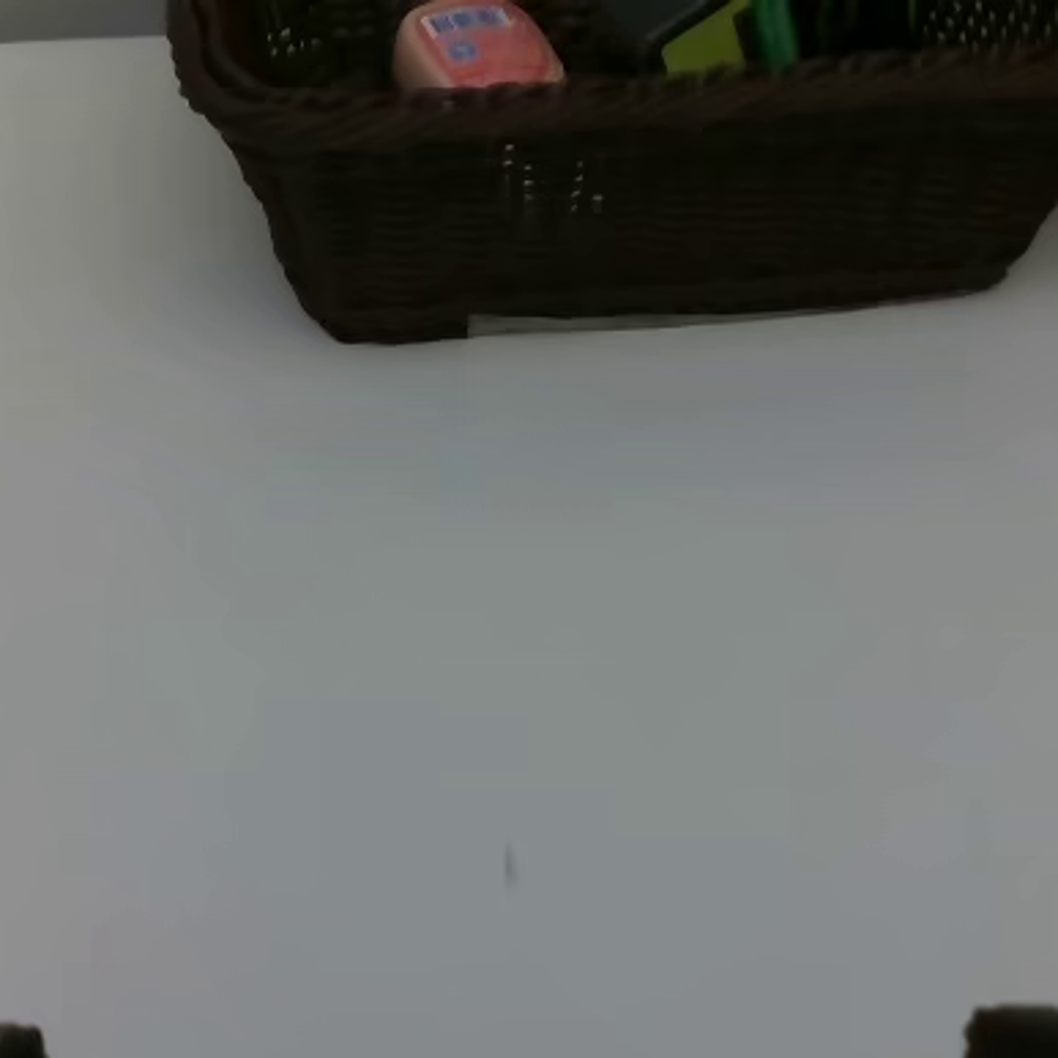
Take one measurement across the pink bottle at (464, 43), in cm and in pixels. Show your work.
True size: about 5.0 cm
Endpoints: (396, 46), (544, 40)
Apparent size = sqrt((544 - 396)^2 + (46 - 40)^2) = 148 px
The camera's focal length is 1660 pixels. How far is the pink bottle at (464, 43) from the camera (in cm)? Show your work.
Depth = focal length * true size / apparent size = 1660 * 5.0 / 148 = 56.1 cm
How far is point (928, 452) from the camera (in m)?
0.521
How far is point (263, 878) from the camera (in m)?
0.430
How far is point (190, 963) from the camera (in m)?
0.416
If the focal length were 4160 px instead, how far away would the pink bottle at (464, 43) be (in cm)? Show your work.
Depth = focal length * true size / apparent size = 4160 * 5.0 / 148 = 140.5 cm
